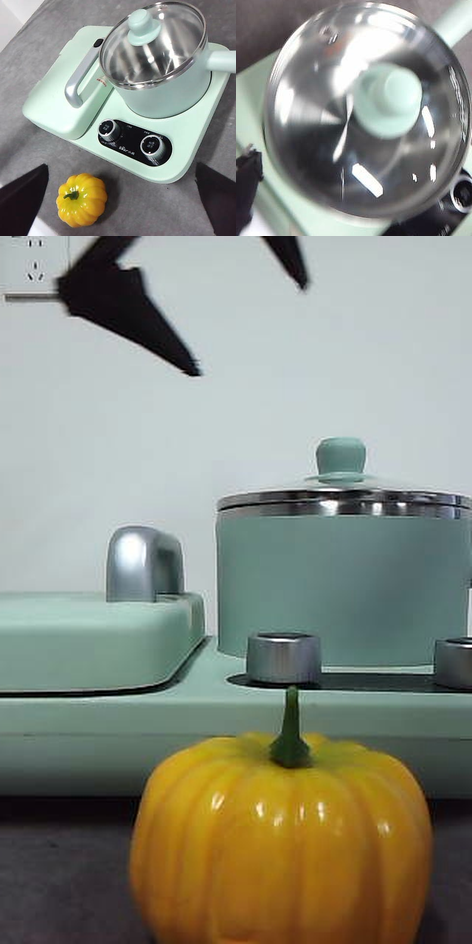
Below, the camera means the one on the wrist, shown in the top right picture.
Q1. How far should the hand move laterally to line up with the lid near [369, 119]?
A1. 0.4 inches to the left

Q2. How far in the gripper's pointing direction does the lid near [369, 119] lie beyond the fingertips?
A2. approx. 3.5 inches

